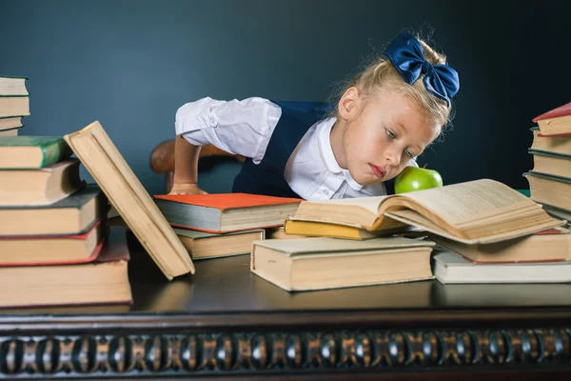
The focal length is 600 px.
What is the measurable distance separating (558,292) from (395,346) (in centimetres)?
23

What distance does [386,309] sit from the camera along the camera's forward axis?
1.91ft

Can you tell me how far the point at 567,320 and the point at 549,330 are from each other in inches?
0.9

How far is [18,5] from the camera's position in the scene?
2.37 meters

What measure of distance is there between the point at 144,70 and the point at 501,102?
167cm

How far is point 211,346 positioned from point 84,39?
7.08 feet

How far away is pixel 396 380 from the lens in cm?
57

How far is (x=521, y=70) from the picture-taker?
2.87 metres

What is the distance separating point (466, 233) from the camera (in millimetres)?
664

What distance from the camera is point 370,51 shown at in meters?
2.68

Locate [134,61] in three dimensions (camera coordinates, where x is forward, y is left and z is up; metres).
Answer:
(2.46, 0.62, 0.53)

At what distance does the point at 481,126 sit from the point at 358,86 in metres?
1.33

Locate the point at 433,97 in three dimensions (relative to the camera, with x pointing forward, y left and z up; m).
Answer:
(1.52, -0.38, 0.24)

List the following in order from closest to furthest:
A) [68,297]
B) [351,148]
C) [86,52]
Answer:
[68,297], [351,148], [86,52]

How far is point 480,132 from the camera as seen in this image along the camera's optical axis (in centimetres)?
287

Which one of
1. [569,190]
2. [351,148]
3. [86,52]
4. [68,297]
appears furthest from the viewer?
[86,52]

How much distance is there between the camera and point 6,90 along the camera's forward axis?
104 cm

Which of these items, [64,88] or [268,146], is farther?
[64,88]

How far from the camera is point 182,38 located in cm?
247

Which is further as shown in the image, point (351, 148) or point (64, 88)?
point (64, 88)

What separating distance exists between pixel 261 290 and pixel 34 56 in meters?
2.10

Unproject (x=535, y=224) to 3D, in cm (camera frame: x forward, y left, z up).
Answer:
(74, -31, -4)

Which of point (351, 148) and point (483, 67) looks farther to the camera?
point (483, 67)
